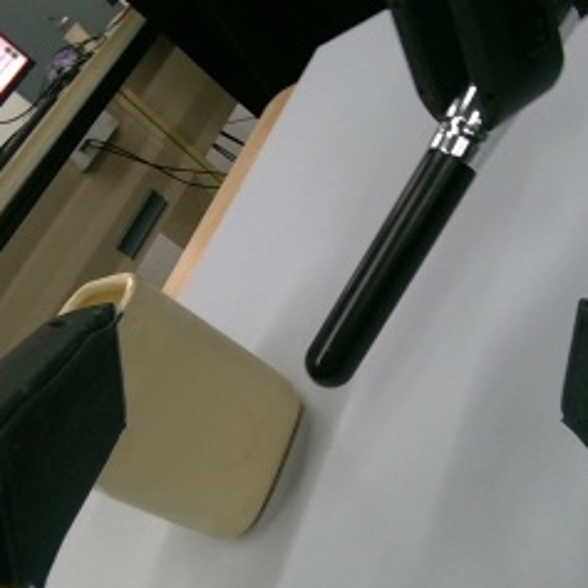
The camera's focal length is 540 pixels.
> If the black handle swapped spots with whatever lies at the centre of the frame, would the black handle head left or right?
left
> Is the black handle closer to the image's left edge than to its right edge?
no
